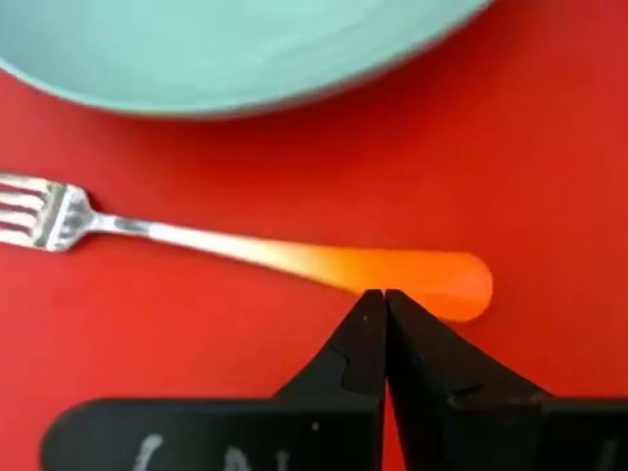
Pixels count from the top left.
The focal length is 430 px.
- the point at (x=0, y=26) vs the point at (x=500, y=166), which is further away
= point at (x=0, y=26)
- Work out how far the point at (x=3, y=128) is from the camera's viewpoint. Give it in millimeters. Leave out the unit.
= 186
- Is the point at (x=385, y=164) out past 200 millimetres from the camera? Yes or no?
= no
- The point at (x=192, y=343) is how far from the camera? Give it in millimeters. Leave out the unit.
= 144
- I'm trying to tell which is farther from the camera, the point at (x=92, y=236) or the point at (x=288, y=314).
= point at (x=92, y=236)
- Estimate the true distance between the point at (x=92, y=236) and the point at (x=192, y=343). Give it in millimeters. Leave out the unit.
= 58
